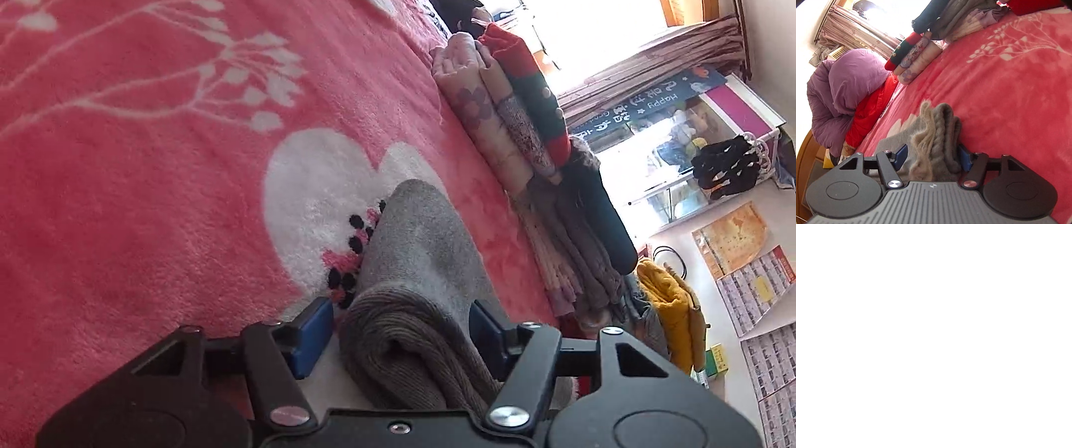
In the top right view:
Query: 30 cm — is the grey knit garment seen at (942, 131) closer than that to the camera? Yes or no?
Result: yes
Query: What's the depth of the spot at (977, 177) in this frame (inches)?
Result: ~2.5 in
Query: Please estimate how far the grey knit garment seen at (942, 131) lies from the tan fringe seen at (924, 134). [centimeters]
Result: ~1.9 cm
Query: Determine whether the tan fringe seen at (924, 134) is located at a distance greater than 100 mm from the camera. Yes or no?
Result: yes
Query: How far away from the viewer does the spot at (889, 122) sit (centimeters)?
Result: ~41.5 cm
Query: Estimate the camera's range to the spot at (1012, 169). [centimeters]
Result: ~7.0 cm
